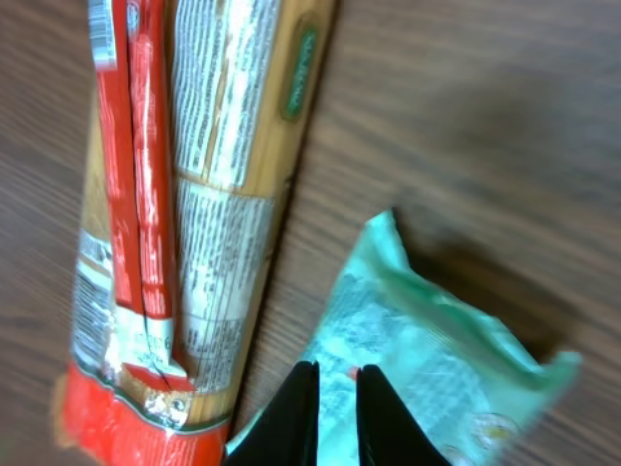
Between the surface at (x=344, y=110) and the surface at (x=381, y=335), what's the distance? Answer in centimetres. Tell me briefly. Around 8.0 cm, point to point.
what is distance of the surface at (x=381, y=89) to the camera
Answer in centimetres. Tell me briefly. It's about 14.4 cm away.
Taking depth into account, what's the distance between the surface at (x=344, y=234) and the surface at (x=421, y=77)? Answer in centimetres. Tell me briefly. They're about 6.2 cm apart.
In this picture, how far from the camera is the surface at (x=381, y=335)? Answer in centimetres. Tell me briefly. That's 13.3 cm.
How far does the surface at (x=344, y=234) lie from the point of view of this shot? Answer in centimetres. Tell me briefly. Somewhere near 16.0 cm.
